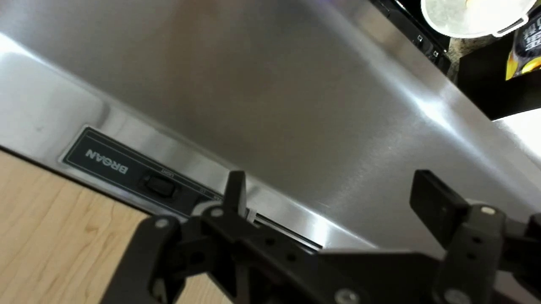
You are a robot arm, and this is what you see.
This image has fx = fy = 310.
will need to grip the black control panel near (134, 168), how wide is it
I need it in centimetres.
~3.0 cm

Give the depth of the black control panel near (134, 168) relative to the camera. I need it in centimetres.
~23.6 cm

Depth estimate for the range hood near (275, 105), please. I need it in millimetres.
~221 mm

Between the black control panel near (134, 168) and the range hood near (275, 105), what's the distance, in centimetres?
~11.8 cm

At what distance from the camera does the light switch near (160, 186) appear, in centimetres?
~24.1 cm

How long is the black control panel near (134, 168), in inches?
~4.0 in

